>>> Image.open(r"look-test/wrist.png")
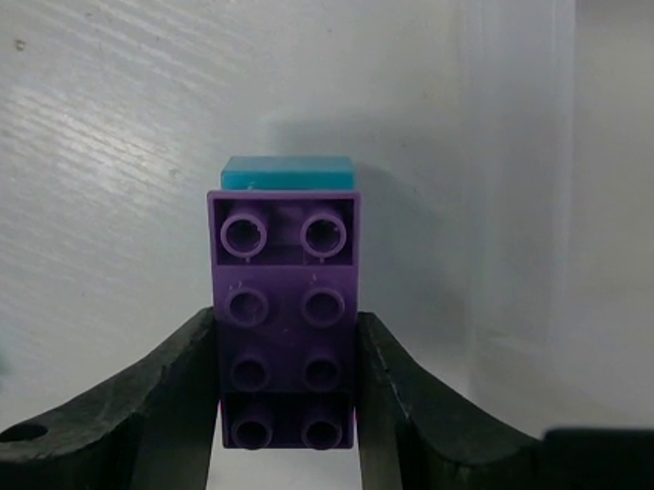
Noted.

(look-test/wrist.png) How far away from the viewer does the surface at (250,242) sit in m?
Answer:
0.131 meters.
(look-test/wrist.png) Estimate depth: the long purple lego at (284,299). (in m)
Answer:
0.135 meters.
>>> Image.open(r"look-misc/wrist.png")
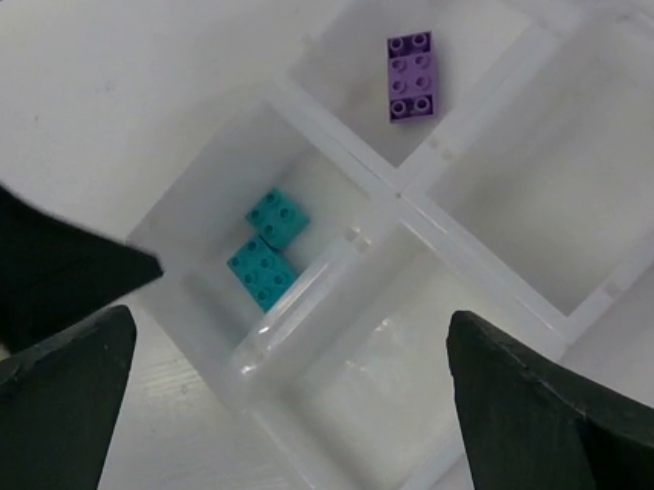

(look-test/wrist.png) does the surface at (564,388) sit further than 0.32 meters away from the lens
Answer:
No.
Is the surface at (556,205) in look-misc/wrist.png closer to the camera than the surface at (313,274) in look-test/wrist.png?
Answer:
No.
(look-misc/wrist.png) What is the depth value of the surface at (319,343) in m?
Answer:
0.394 meters.
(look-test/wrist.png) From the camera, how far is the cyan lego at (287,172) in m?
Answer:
0.136 meters.
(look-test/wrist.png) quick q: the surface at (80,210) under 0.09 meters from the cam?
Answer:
No.
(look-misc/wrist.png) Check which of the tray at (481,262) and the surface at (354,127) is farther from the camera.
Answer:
The surface at (354,127).
